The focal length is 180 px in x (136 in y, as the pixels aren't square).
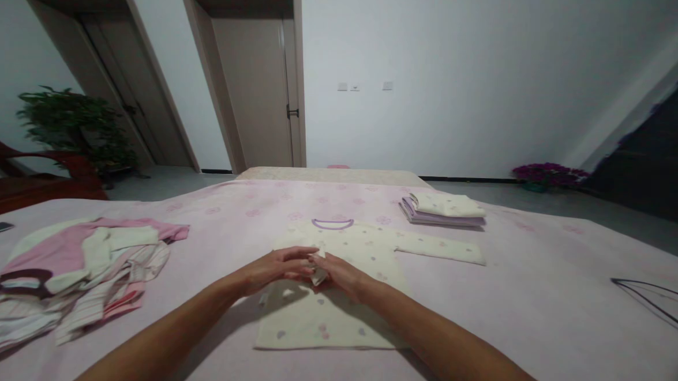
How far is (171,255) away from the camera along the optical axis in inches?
17.05

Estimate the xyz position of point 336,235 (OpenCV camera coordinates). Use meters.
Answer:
(-0.009, 0.169, 0.533)

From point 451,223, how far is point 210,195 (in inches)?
35.29

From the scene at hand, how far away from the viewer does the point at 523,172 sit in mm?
2179

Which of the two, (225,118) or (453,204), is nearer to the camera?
(453,204)

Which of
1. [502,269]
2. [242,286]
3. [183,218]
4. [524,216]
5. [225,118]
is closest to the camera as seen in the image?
[242,286]

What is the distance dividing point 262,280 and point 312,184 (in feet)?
2.034

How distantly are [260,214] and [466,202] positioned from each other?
684 mm

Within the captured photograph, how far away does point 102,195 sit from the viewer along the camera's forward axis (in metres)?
1.390

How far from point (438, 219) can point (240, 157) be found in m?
2.166

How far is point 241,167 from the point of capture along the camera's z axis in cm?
214.2

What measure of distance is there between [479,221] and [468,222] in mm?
37

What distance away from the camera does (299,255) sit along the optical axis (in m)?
0.358

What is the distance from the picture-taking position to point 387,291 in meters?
0.288

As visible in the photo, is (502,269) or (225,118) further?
(225,118)

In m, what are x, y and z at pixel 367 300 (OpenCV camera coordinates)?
(0.042, 0.218, 0.292)

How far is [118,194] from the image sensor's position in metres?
1.415

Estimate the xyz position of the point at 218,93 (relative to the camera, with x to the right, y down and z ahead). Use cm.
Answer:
(-115.4, -123.7, 155.2)

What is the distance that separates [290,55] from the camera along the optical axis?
1485 mm

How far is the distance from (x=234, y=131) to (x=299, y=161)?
32.30 inches

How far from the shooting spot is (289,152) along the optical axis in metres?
2.120

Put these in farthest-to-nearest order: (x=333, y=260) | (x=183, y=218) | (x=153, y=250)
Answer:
(x=183, y=218) > (x=153, y=250) > (x=333, y=260)

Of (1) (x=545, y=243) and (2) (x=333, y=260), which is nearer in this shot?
(2) (x=333, y=260)
